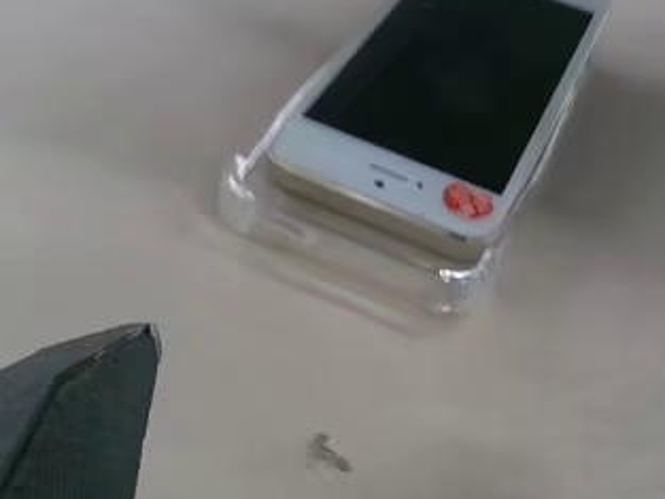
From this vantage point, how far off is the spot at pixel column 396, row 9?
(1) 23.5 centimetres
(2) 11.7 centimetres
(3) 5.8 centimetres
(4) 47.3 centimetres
1
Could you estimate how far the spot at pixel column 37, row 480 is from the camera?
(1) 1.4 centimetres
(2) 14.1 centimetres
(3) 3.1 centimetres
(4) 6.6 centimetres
4
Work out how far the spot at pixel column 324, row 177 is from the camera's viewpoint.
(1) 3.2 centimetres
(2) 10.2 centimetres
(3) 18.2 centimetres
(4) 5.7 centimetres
3
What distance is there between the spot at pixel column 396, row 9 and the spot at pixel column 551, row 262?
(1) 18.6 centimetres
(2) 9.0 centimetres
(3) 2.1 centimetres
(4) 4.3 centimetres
2
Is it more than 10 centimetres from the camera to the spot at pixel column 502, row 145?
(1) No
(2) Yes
2
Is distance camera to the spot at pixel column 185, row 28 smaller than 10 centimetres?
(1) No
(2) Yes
1
